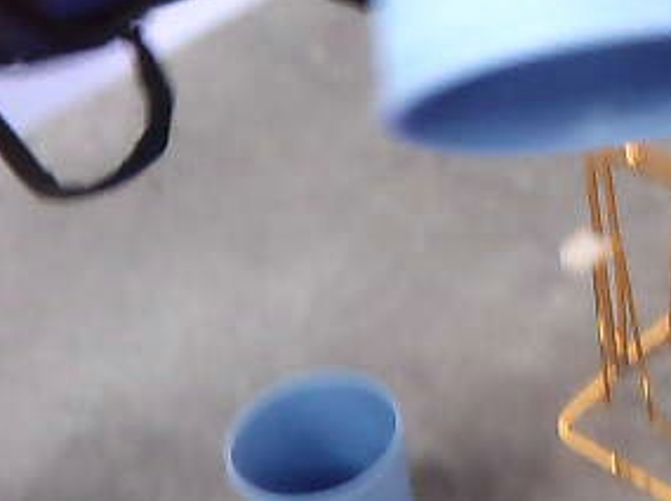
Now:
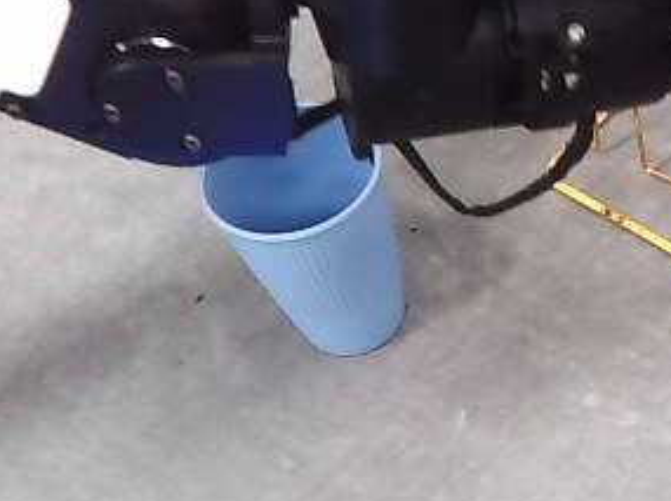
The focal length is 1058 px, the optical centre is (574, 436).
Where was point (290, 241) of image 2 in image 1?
[307, 497]
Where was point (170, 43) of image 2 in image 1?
moved
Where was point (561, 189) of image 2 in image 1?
[570, 438]
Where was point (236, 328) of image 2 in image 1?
out of view
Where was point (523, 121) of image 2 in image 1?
moved
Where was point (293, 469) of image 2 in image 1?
out of view
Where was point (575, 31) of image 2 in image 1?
moved
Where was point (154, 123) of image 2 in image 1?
moved
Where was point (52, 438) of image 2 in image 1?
out of view
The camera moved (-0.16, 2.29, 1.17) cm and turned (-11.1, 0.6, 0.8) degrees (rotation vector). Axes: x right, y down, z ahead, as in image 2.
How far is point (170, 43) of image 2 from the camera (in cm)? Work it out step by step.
In image 1: it moved, so can't triangulate
Depth by eye ≈ 30.1 cm
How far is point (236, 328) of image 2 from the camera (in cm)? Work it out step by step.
In image 1: out of view, so can't triangulate
Depth by eye ≈ 56.6 cm
